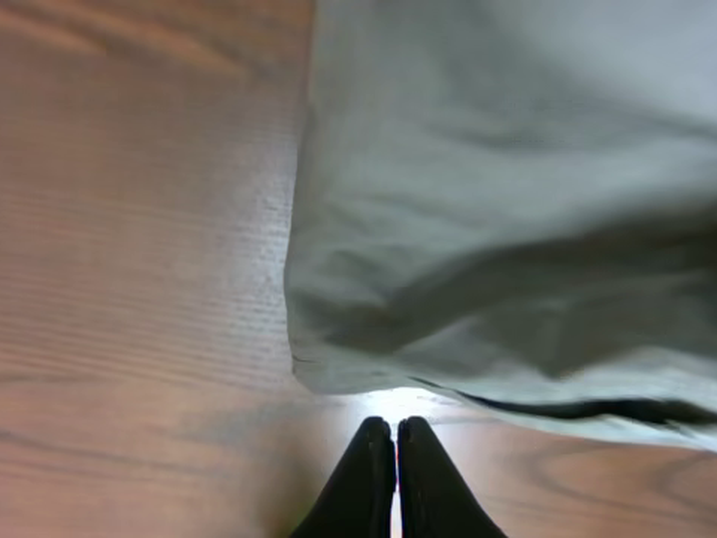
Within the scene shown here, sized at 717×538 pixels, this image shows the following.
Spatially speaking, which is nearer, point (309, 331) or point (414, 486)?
point (414, 486)

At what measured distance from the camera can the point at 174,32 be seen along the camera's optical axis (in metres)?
0.20

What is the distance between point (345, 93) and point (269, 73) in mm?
34

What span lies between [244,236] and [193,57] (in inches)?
3.22

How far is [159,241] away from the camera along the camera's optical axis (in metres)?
0.25

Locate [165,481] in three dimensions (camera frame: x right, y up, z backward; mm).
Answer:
(-129, -143, -335)

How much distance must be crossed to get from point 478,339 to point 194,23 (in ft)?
0.58

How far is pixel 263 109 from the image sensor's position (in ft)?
0.70

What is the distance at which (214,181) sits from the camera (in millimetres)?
230

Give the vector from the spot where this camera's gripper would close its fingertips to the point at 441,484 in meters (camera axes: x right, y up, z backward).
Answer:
(0.005, 0.005, 0.030)

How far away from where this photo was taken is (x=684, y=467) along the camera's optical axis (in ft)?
1.02

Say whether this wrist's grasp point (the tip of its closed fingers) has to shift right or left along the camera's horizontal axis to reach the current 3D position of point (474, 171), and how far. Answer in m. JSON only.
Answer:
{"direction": "right", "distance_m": 0.043}

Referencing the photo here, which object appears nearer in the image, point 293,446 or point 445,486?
point 445,486

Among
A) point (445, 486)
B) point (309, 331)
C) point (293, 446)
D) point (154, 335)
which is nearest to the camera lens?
point (445, 486)

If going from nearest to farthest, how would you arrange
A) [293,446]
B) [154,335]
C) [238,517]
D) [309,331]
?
[309,331]
[154,335]
[293,446]
[238,517]

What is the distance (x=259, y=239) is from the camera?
0.797 ft

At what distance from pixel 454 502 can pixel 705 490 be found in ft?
1.23

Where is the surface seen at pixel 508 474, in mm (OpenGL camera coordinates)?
(102, -139, -320)

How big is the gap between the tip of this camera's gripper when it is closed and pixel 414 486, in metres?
0.03

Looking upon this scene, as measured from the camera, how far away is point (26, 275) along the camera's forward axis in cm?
26.0

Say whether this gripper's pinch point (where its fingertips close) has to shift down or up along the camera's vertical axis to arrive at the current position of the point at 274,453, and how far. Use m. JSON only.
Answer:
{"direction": "down", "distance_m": 0.085}

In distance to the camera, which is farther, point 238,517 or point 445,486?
point 238,517

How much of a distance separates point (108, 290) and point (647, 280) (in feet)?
0.88

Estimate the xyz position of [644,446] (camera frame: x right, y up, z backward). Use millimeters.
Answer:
(187, -116, -302)

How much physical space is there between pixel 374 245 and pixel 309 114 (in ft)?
0.21

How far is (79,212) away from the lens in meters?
0.24

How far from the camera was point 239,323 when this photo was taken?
0.27 m
